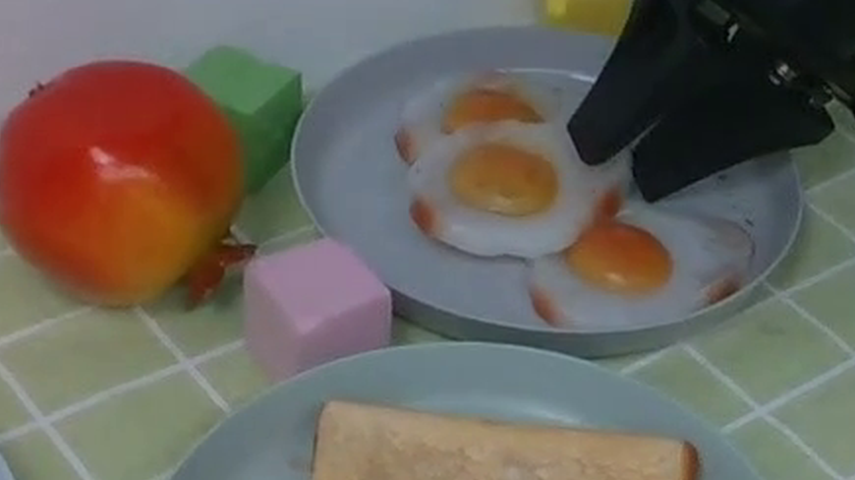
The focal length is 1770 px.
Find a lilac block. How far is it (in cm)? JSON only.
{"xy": [313, 290], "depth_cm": 55.8}
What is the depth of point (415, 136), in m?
0.68
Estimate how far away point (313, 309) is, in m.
0.55
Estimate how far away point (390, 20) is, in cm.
71.3
